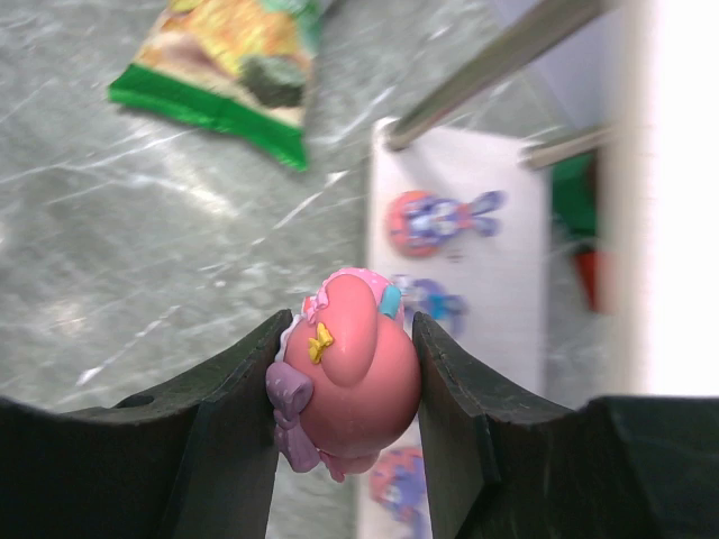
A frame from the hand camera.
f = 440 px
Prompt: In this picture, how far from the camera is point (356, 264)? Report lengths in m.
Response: I'd estimate 0.478 meters.

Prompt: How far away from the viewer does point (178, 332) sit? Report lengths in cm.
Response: Estimated at 42.1 centimeters.

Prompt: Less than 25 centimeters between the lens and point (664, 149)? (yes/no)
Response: yes

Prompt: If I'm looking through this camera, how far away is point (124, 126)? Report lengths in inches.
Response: Estimated at 16.1 inches.

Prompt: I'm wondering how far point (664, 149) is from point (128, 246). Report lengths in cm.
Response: My estimate is 41.6 centimeters.

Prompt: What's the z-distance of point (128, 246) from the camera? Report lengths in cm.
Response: Roughly 40.9 centimeters from the viewpoint.

